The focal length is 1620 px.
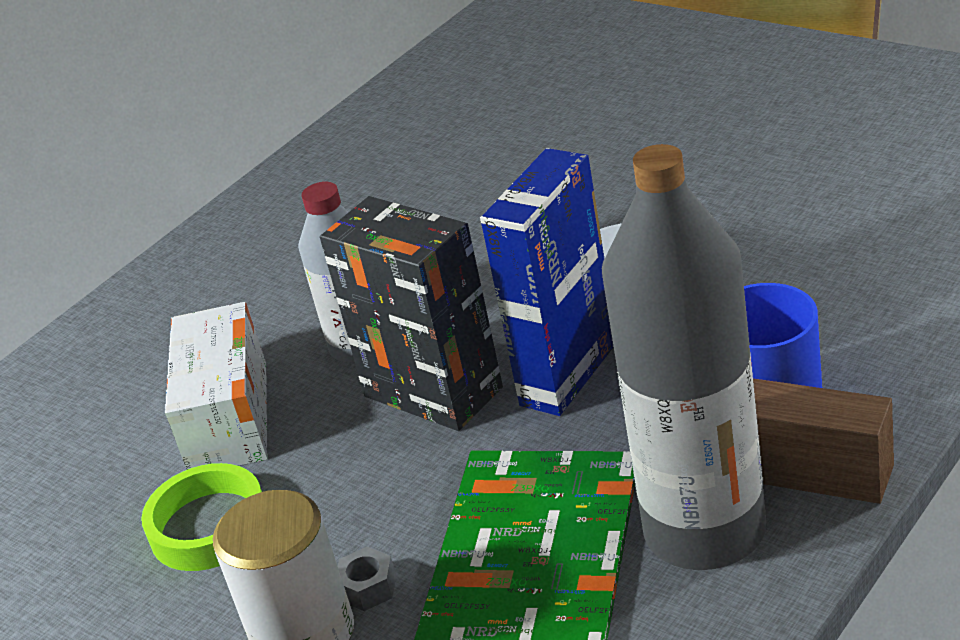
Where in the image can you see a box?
[550,279]

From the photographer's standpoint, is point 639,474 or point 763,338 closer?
point 639,474

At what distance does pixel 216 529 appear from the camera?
3.563 ft

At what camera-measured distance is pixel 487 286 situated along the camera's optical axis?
1.445 meters

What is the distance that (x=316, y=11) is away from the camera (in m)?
3.729

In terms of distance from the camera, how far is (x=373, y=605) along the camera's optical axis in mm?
1154

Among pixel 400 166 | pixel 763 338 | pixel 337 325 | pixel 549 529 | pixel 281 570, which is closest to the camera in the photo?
pixel 281 570

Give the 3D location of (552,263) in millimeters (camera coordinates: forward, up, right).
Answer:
(1225, 43, 55)

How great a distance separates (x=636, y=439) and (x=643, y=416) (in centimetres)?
3.0

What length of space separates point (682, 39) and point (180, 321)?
0.680 meters

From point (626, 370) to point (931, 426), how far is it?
0.949 feet

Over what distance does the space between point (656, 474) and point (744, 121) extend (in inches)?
23.74

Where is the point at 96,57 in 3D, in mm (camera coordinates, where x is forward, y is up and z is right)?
(3738, 606, -885)

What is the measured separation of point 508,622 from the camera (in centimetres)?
110.8

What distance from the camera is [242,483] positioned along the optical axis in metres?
1.261

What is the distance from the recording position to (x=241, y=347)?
1.317 m

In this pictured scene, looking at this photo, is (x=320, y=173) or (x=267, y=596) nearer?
(x=267, y=596)

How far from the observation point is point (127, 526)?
4.170 ft
